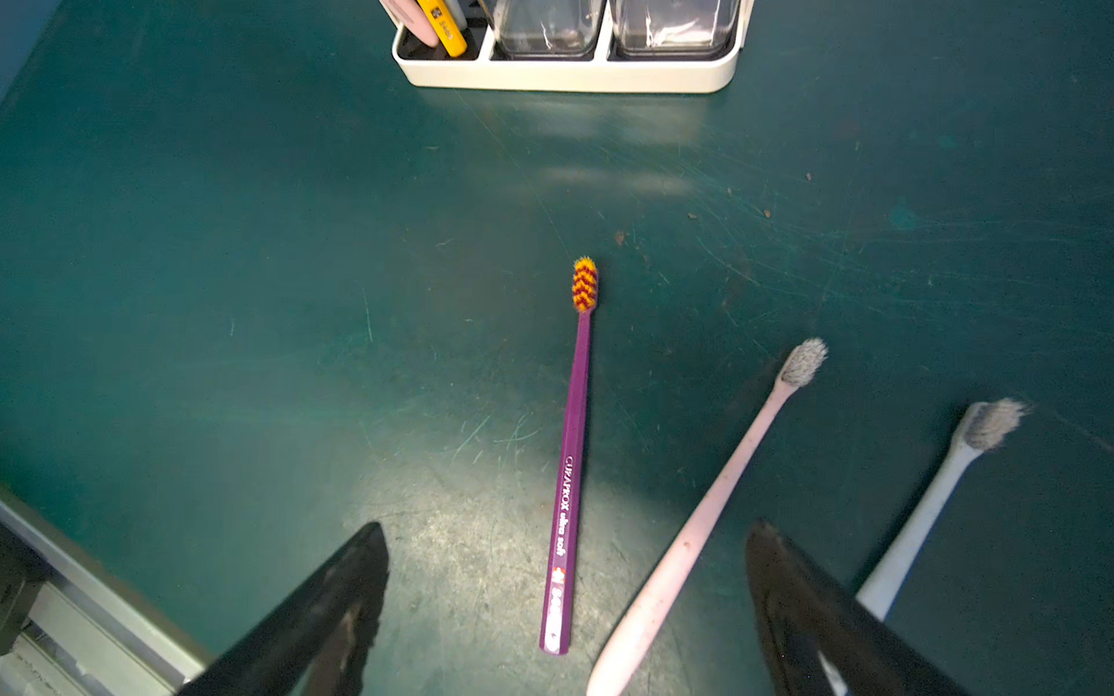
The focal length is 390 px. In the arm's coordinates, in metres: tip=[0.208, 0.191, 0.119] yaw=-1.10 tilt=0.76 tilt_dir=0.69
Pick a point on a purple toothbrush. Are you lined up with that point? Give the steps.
Purple toothbrush: at (572, 471)
Where the gripper would land if lowered straight down: (605, 494)
Error right in the image ≈ -0.016 m
Error up in the image ≈ 0.010 m
Image right, in the arm's axes = (cos(yaw), sin(yaw)) = (cos(-1.10), sin(-1.10)) = (0.454, -0.891)
Image up, in the arm's axes = (-sin(yaw), cos(yaw)) = (0.891, 0.454)
Move = error right · image right + error up · image up = -0.016 · (0.454, -0.891) + 0.010 · (0.891, 0.454) = (0.002, 0.019) m
Goal = tip + move = (0.208, 0.191) + (0.002, 0.019) = (0.210, 0.210) m
Distance to move = √(0.002² + 0.019²) = 0.019 m
Lined up (within 0.02 m)? 0.019 < 0.02, so yes
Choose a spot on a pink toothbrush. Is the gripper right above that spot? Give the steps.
Pink toothbrush: at (711, 513)
Where the gripper would land if lowered straight down: (605, 494)
Error right in the image ≈ 0.050 m
Error up in the image ≈ -0.007 m
Image right, in the arm's axes = (cos(yaw), sin(yaw)) = (cos(-1.10), sin(-1.10)) = (0.454, -0.891)
Image up, in the arm's axes = (-sin(yaw), cos(yaw)) = (0.891, 0.454)
Move = error right · image right + error up · image up = 0.050 · (0.454, -0.891) + (-0.007) · (0.891, 0.454) = (0.016, -0.048) m
Goal = tip + move = (0.208, 0.191) + (0.016, -0.048) = (0.224, 0.143) m
Distance to move = √(0.016² + (-0.048)²) = 0.051 m
Lined up (within 0.02 m)? 0.051 ≥ 0.02, so no
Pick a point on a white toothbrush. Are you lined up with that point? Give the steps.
White toothbrush: at (929, 513)
Where the gripper would land if lowered straight down: (605, 494)
Error right in the image ≈ 0.142 m
Error up in the image ≈ -0.004 m
Image right, in the arm's axes = (cos(yaw), sin(yaw)) = (cos(-1.10), sin(-1.10)) = (0.454, -0.891)
Image up, in the arm's axes = (-sin(yaw), cos(yaw)) = (0.891, 0.454)
Move = error right · image right + error up · image up = 0.142 · (0.454, -0.891) + (-0.004) · (0.891, 0.454) = (0.061, -0.128) m
Goal = tip + move = (0.208, 0.191) + (0.061, -0.128) = (0.269, 0.063) m
Distance to move = √(0.061² + (-0.128)²) = 0.142 m
Lined up (within 0.02 m)? 0.142 ≥ 0.02, so no
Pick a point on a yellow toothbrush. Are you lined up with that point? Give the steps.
Yellow toothbrush: at (442, 26)
Where the gripper would land if lowered straight down: (605, 494)
Error right in the image ≈ -0.094 m
Error up in the image ≈ 0.265 m
Image right, in the arm's axes = (cos(yaw), sin(yaw)) = (cos(-1.10), sin(-1.10)) = (0.454, -0.891)
Image up, in the arm's axes = (-sin(yaw), cos(yaw)) = (0.891, 0.454)
Move = error right · image right + error up · image up = -0.094 · (0.454, -0.891) + 0.265 · (0.891, 0.454) = (0.193, 0.204) m
Goal = tip + move = (0.208, 0.191) + (0.193, 0.204) = (0.401, 0.395) m
Distance to move = √(0.193² + 0.204²) = 0.281 m
Lined up (within 0.02 m)? 0.281 ≥ 0.02, so no
